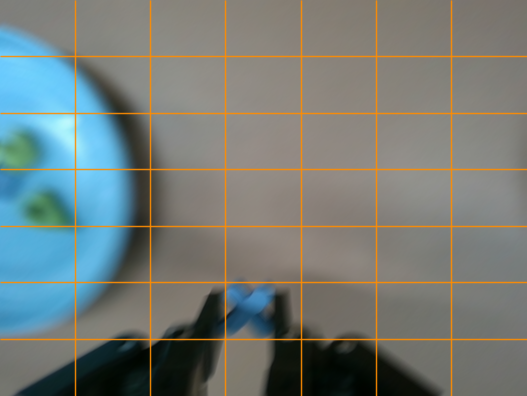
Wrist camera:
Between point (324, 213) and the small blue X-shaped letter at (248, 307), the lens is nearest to the small blue X-shaped letter at (248, 307).
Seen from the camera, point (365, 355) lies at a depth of 0.104 m.
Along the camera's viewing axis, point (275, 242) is 0.217 m out.
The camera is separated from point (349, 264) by 0.214 m.
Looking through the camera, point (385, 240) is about 0.211 m away.
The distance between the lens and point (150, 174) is 0.219 m.
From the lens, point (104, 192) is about 0.214 m away.
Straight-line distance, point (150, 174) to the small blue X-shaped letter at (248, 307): 0.122 m.
